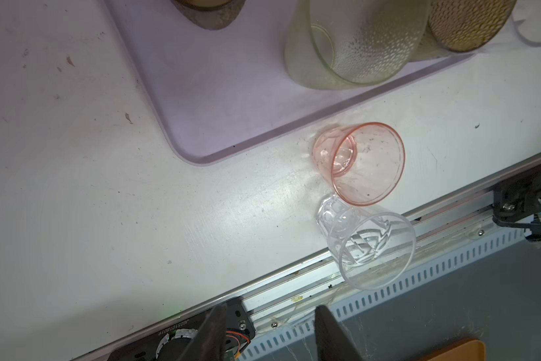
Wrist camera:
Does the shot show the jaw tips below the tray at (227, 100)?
Yes.

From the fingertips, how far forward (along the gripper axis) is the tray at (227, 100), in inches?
The forward offset of the tray at (227, 100) from the gripper's fingertips along the gripper's pointing direction is 7.6 inches.

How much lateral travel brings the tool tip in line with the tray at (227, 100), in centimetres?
The lateral move that lines the hand up with the tray at (227, 100) is 4.2 centimetres left.

